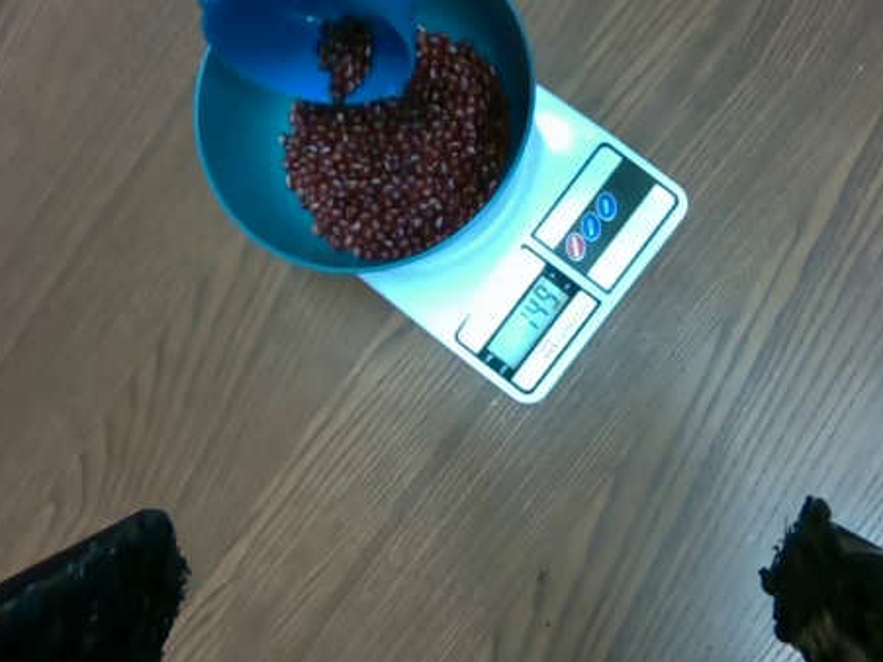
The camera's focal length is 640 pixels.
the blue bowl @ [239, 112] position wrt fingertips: Left by 13.3cm, up by 2.5cm and forward by 27.6cm.
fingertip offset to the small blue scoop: Left by 9.2cm, up by 7.5cm and forward by 22.0cm.
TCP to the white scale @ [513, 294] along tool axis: 26.4cm.
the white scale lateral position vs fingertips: Right by 1.2cm.
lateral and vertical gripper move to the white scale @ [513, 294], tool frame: Right by 1.2cm and down by 7.4cm.
